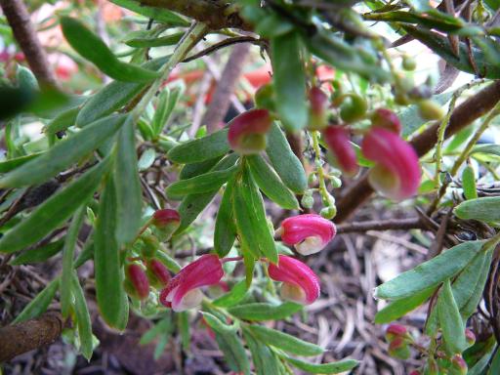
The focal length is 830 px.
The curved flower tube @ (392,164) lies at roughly 5 in from the camera.
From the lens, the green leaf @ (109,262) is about 6 in away.
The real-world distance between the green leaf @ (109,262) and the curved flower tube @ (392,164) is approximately 2 in.
